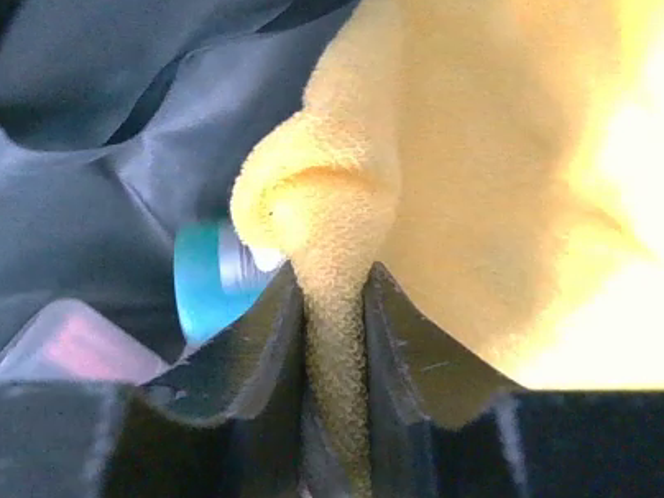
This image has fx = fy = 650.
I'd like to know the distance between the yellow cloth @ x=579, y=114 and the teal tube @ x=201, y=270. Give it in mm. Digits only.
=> 124
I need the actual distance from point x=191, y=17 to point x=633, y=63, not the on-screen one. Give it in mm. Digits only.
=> 133
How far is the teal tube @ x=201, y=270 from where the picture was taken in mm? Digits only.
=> 202
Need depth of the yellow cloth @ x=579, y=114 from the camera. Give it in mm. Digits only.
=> 191
